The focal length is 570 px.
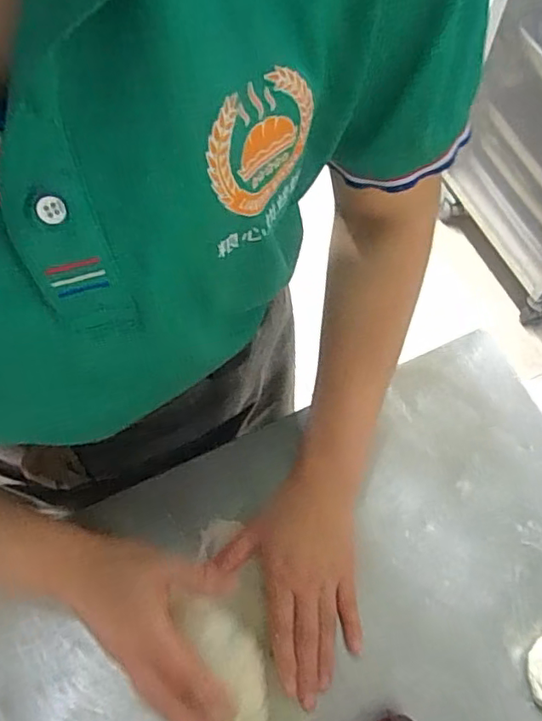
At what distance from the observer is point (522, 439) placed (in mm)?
509

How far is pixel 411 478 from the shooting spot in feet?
1.624

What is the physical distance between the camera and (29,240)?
216 millimetres

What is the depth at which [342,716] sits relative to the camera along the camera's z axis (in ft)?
1.361

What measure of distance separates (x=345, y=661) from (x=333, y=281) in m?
0.302

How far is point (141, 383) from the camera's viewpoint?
0.955ft

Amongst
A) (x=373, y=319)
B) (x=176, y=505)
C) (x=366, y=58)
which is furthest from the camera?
(x=176, y=505)

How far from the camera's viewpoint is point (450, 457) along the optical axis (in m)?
0.506

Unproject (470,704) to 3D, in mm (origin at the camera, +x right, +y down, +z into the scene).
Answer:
(159, 273, 410)

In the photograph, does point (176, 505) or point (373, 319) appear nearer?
point (373, 319)

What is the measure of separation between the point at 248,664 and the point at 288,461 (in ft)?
0.604

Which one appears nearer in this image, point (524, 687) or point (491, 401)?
point (524, 687)

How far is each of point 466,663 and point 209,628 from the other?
21.1 cm

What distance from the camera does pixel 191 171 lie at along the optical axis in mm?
209

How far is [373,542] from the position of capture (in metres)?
0.470

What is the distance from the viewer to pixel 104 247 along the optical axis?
0.223 m

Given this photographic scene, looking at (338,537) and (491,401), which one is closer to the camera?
(338,537)

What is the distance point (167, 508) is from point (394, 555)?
0.667ft

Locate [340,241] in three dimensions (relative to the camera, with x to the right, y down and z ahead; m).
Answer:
(0.053, -0.082, 0.412)

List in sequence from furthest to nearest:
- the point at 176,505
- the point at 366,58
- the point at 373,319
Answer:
the point at 176,505 → the point at 373,319 → the point at 366,58

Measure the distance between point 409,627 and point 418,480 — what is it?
125 mm

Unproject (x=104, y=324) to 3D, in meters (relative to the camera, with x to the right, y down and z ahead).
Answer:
(-0.066, -0.013, 0.245)

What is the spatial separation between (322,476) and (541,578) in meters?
0.218
